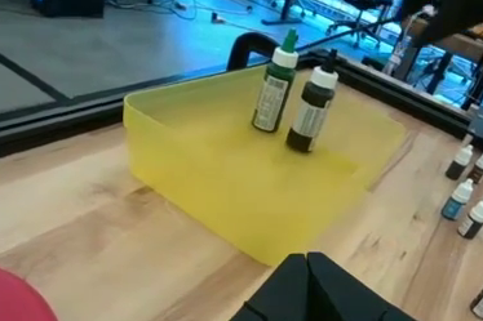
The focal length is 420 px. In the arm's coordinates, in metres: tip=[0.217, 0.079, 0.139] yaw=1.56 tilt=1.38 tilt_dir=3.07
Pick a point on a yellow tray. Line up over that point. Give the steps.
Yellow tray: at (203, 170)
Spot straight below the gripper: below the picture
Gap right in the picture ≈ -0.037 m
Gap up in the picture ≈ 0.200 m
Picture right, in the arm's axes = (cos(yaw), sin(yaw)) = (cos(1.56), sin(1.56)) = (0.011, 1.000)
Picture up, in the arm's axes = (-sin(yaw), cos(yaw)) = (-1.000, 0.011)
Move = gap right × picture right + gap up × picture up = -0.037 × (0.011, 1.000) + 0.200 × (-1.000, 0.011) = (-0.200, -0.035) m
New position = tip + move = (0.217, 0.079) + (-0.200, -0.035) = (0.017, 0.044) m
Length of the move = √((-0.200)² + (-0.035)²) = 0.203 m
Already lined up (within 0.02 m)? 0.203 ≥ 0.02, so no
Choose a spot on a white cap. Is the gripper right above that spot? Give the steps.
White cap: at (322, 77)
Spot straight below the gripper: below the picture
Gap right in the picture ≈ 0.056 m
Gap up in the picture ≈ 0.365 m
Picture right, in the arm's axes = (cos(yaw), sin(yaw)) = (cos(1.56), sin(1.56)) = (0.011, 1.000)
Picture up, in the arm's axes = (-sin(yaw), cos(yaw)) = (-1.000, 0.011)
Move = gap right × picture right + gap up × picture up = 0.056 × (0.011, 1.000) + 0.365 × (-1.000, 0.011) = (-0.364, 0.060) m
New position = tip + move = (0.217, 0.079) + (-0.364, 0.060) = (-0.147, 0.139) m
Length of the move = √((-0.364)² + 0.060²) = 0.369 m
Lined up (within 0.02 m)? 0.369 ≥ 0.02, so no
